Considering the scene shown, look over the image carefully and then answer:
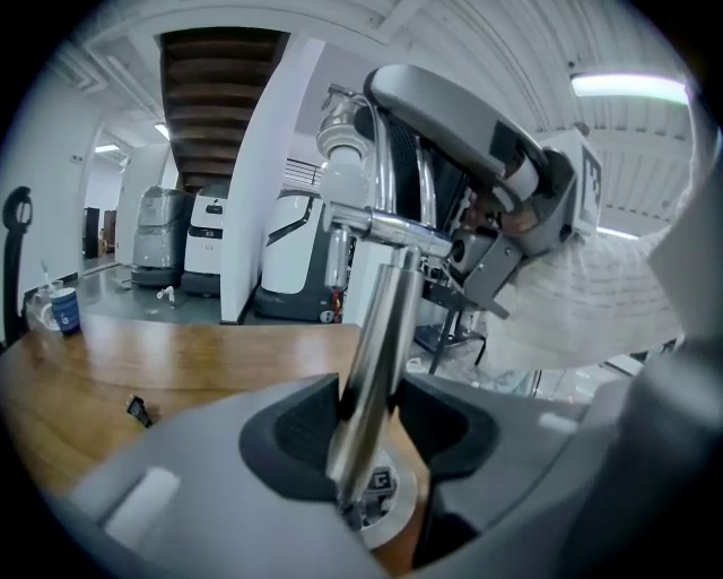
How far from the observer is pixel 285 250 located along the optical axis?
115.2 centimetres

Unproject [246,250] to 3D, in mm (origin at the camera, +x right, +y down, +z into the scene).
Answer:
(-858, -285, 1082)

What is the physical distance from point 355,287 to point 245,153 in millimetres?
1056

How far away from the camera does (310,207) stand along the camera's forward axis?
3.733 feet

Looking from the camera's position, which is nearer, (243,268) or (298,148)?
(243,268)

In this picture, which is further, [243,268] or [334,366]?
[243,268]

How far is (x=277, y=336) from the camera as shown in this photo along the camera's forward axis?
0.369m

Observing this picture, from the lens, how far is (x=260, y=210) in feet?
4.351

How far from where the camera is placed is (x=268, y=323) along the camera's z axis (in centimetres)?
116.8

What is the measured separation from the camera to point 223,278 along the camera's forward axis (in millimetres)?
844

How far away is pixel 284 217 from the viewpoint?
3.663 feet

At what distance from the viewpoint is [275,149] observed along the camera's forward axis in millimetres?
1242

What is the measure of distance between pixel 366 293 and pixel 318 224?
63.8cm

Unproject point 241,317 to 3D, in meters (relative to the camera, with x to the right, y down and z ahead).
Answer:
(-0.873, 0.196, 1.045)

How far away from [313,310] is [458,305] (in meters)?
1.052

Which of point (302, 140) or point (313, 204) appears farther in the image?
point (302, 140)

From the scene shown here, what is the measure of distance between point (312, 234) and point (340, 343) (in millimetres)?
1000
